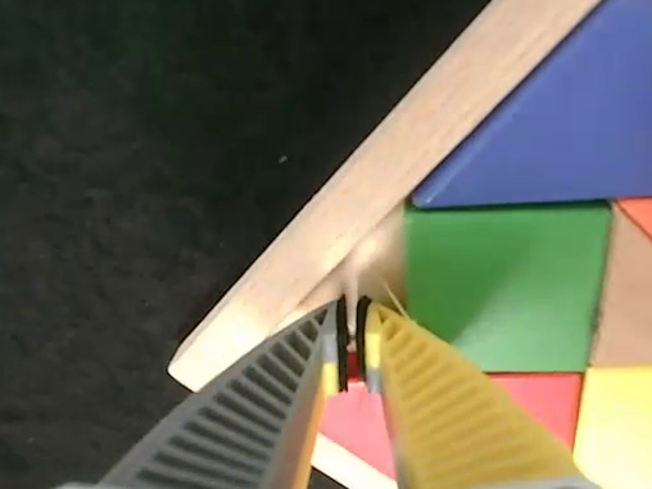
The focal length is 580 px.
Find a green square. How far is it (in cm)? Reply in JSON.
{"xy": [505, 283], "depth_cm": 12.5}
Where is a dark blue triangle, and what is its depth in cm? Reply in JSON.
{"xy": [620, 109], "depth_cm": 10.6}
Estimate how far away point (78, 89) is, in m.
0.114
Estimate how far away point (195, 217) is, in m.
0.127
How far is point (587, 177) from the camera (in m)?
0.113
